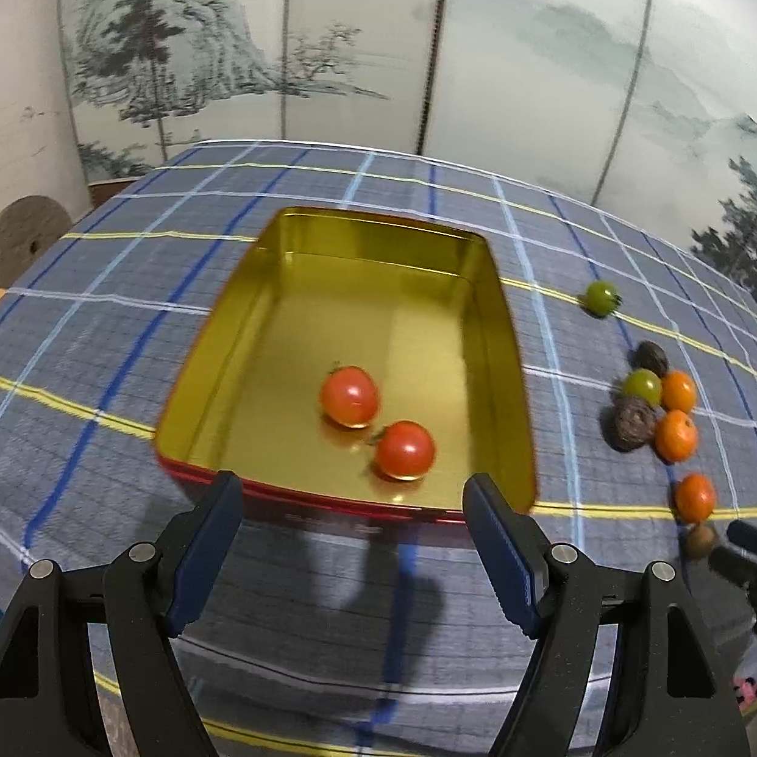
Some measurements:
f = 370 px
Of the dark wrinkled fruit near (636, 420) or the red tomato near (348, 395), which would a right-moving sweep hit last?

The dark wrinkled fruit.

Viewed from the camera, which direction does the dark wrinkled fruit near (636, 420) move if it trades places with the red tomato near (348, 395): right or left?

Left.

